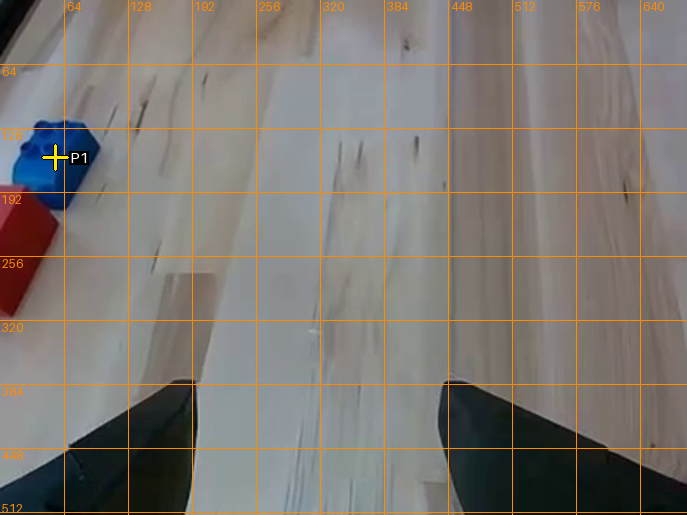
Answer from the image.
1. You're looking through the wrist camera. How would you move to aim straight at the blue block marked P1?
5.1in left / 1.3in up
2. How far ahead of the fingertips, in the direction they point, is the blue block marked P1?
8.3in
